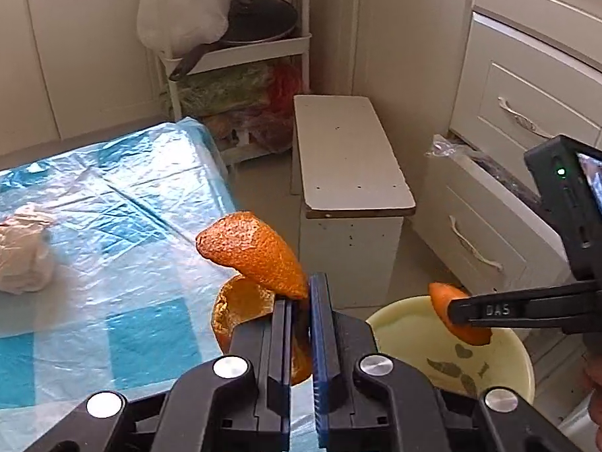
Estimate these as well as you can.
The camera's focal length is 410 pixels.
(1) Which way should the camera pan to bring the bottom drawer at (496,245) to the middle of the frame: right or left?
Solution: Right
(2) Does the right side of the frame lie nearer to the yellow bin at (408,331) than the left side does?
Solution: Yes
